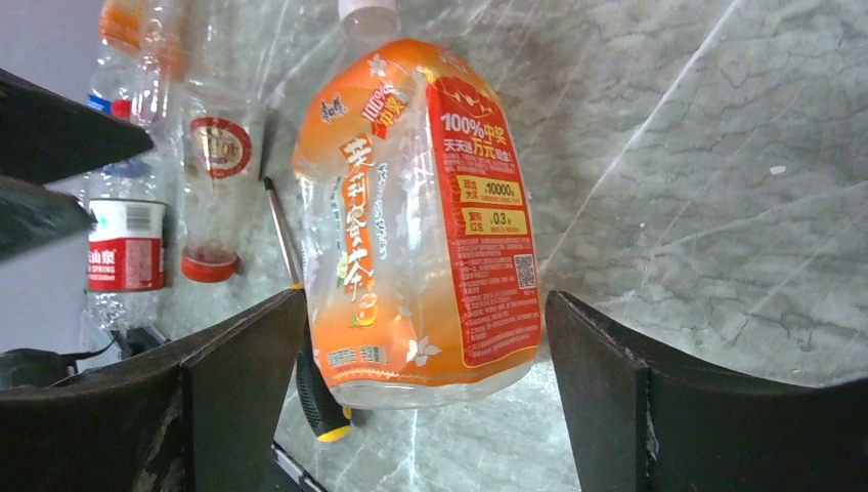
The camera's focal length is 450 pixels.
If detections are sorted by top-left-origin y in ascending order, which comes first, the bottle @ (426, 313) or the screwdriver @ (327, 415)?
the bottle
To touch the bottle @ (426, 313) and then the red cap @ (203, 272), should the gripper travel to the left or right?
left
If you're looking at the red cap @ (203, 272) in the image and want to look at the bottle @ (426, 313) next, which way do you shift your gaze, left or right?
right
